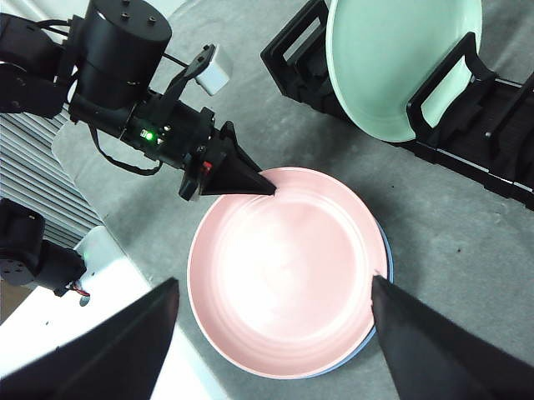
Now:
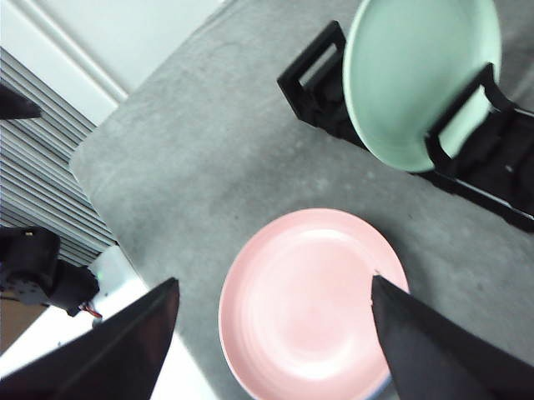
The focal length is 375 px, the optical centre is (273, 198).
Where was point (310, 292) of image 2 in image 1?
[296, 263]
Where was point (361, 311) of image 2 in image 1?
[344, 278]
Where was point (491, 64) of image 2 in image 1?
[473, 34]
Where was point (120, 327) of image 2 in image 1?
on the gripper
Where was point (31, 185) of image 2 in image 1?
[13, 172]
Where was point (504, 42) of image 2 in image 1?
[486, 14]
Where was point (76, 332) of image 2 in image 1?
[66, 316]
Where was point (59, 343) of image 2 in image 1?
[48, 326]
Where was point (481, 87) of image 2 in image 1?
[462, 57]
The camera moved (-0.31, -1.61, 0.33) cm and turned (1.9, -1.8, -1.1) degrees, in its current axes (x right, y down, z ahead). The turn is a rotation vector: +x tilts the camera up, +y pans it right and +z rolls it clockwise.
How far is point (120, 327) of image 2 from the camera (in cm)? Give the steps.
In image 1: it moves with the camera, so can't triangulate
Depth by eye: about 8.9 cm
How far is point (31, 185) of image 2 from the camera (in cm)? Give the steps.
In image 1: (13, 172)
Lens distortion: small
Corrected for the turn = (13, 172) rotated by (-1.9, 1.8, 1.1) degrees = (31, 180)
Disparity in y = 180 - 185 = -5 px, too small to triangulate
Depth by eye: about 143.4 cm
